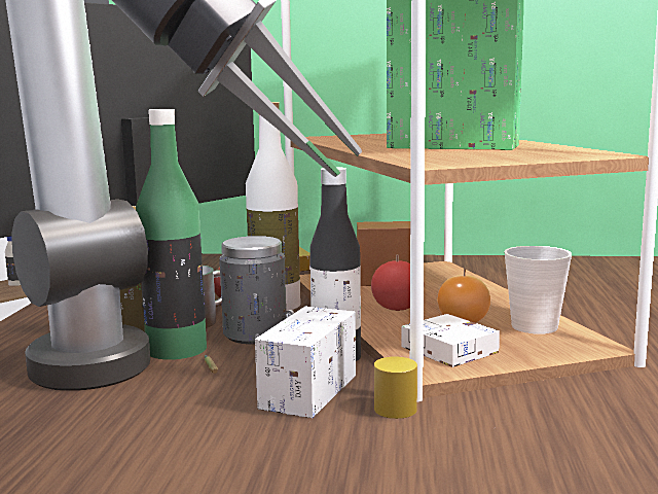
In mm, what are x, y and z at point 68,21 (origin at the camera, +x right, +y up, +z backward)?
(-281, 244, -831)

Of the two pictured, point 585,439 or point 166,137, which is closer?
point 585,439

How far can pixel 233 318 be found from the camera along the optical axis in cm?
99.0

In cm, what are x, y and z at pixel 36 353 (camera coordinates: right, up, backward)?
(-33.2, -12.1, -87.5)

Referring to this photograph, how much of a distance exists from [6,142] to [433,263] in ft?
2.326

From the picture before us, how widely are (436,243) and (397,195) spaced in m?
0.127

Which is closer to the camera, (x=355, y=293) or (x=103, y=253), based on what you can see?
(x=103, y=253)

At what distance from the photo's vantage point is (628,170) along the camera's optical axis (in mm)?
841

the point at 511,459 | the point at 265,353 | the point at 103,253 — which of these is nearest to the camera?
the point at 511,459

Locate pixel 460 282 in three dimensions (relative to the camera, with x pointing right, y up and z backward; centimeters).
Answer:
(16.9, -4.6, -99.2)

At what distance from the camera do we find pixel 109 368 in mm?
861

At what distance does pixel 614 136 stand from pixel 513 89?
0.631m

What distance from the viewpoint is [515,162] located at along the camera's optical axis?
0.825 m

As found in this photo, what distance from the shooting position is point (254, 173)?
1106mm

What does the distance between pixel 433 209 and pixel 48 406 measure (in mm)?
923

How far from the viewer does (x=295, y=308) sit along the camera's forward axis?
1.149 metres

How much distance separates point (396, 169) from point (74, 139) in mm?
352

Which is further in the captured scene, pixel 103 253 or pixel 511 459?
pixel 103 253

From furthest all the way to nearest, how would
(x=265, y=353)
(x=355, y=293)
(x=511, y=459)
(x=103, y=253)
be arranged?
(x=355, y=293)
(x=103, y=253)
(x=265, y=353)
(x=511, y=459)

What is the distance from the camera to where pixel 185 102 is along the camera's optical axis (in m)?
1.253

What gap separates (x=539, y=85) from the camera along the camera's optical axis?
1476mm

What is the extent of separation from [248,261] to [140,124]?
1.090 feet

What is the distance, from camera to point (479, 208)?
1.538 meters
